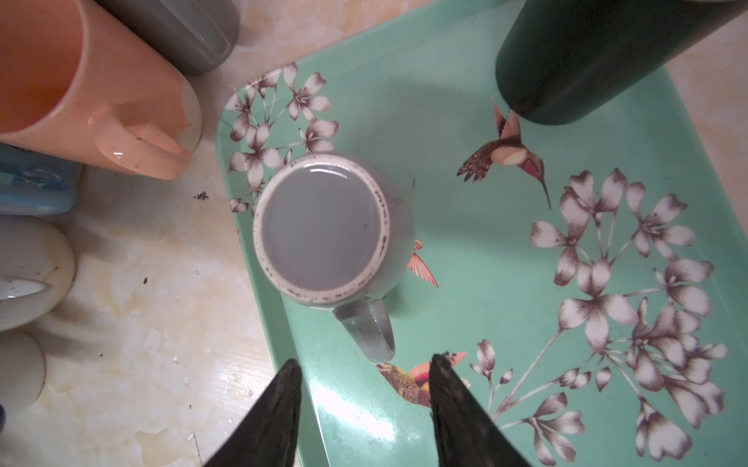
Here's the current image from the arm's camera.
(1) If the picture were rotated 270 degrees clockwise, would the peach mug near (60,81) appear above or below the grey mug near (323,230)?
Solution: below
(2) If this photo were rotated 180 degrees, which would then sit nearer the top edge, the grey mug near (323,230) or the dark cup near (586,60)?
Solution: the grey mug
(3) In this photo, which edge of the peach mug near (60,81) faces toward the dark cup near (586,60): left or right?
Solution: right
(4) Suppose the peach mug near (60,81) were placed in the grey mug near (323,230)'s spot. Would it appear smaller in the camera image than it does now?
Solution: no
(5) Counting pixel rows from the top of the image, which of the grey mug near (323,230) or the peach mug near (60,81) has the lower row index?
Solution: the peach mug
